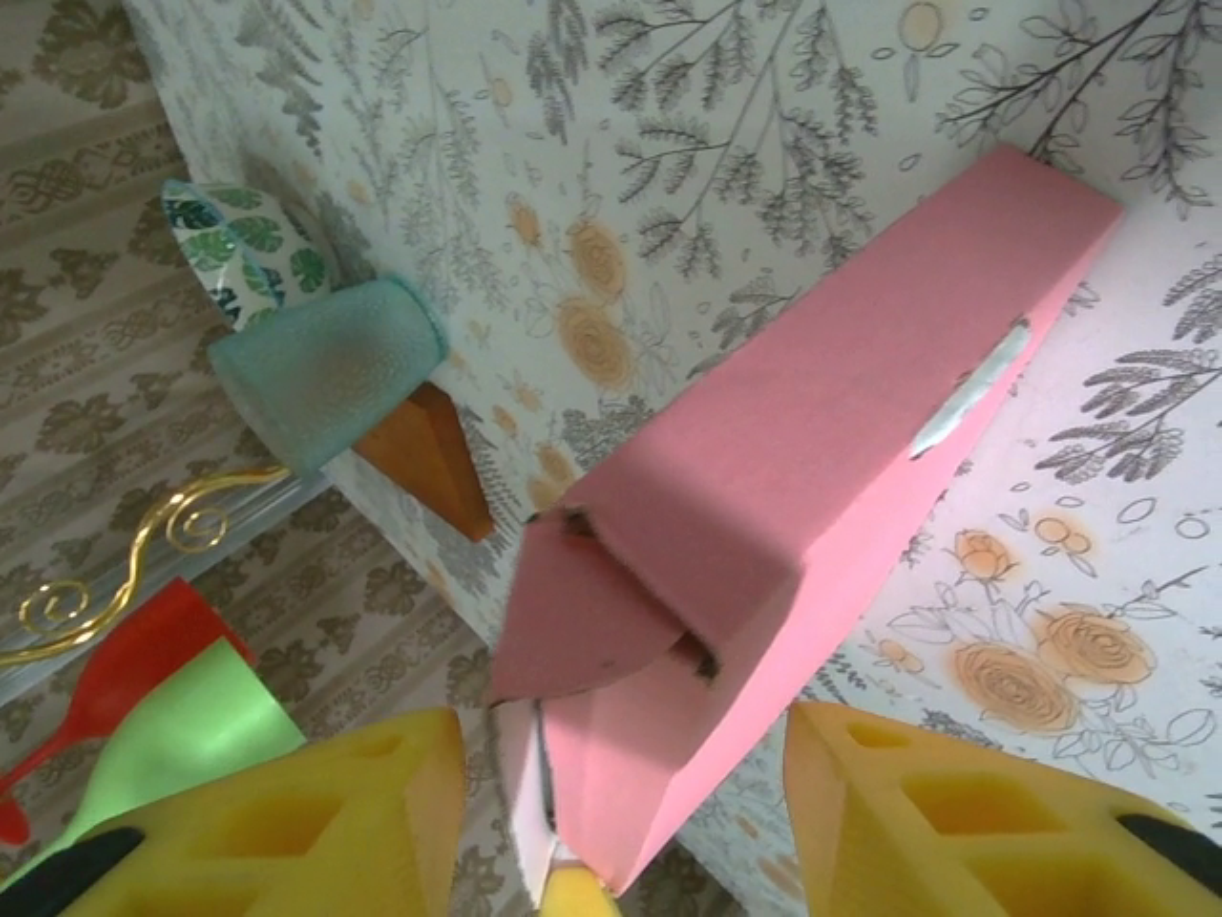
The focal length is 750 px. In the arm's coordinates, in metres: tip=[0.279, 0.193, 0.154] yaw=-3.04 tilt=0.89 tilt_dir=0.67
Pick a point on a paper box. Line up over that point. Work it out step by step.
Paper box: pixel (711, 562)
Spot straight below the gripper: (1093, 270)
Offset right in the image ≈ -0.005 m
Offset up in the image ≈ 0.014 m (as if seen from straight overhead; perspective puts the point's pixel below the landing spot)
Image right, in the arm's axes = (cos(yaw), sin(yaw)) = (cos(-3.04), sin(-3.04)) = (-0.995, -0.101)
Image up, in the arm's axes = (-sin(yaw), cos(yaw)) = (0.101, -0.995)
Move = offset right × image right + offset up × image up = -0.005 × (-0.995, -0.101) + 0.014 × (0.101, -0.995) = (0.006, -0.013) m
Target = tip + move = (0.279, 0.193) + (0.006, -0.013) = (0.285, 0.180) m
Length of the move = √(0.006² + (-0.013)²) = 0.014 m
Lined up already (within 0.02 m)? 0.014 < 0.02, so yes
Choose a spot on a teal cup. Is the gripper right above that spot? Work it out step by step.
Teal cup: pixel (312, 373)
Spot straight below the gripper: (1093, 270)
Offset right in the image ≈ -0.254 m
Offset up in the image ≈ -0.139 m
Image right, in the arm's axes = (cos(yaw), sin(yaw)) = (cos(-3.04), sin(-3.04)) = (-0.995, -0.101)
Image up, in the arm's axes = (-sin(yaw), cos(yaw)) = (0.101, -0.995)
Move = offset right × image right + offset up × image up = -0.254 × (-0.995, -0.101) + (-0.139) × (0.101, -0.995) = (0.239, 0.164) m
Target = tip + move = (0.279, 0.193) + (0.239, 0.164) = (0.518, 0.357) m
Length of the move = √(0.239² + 0.164²) = 0.290 m
Lined up (within 0.02 m)? 0.290 ≥ 0.02, so no
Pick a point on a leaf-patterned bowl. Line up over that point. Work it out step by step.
Leaf-patterned bowl: pixel (252, 253)
Spot straight below the gripper: (1093, 270)
Offset right in the image ≈ -0.340 m
Offset up in the image ≈ -0.125 m (as if seen from straight overhead; perspective puts the point's pixel above the landing spot)
Image right, in the arm's axes = (cos(yaw), sin(yaw)) = (cos(-3.04), sin(-3.04)) = (-0.995, -0.101)
Image up, in the arm's axes = (-sin(yaw), cos(yaw)) = (0.101, -0.995)
Move = offset right × image right + offset up × image up = -0.340 × (-0.995, -0.101) + (-0.125) × (0.101, -0.995) = (0.326, 0.159) m
Target = tip + move = (0.279, 0.193) + (0.326, 0.159) = (0.605, 0.352) m
Length of the move = √(0.326² + 0.159²) = 0.363 m
Lined up already (within 0.02 m)? 0.363 ≥ 0.02, so no
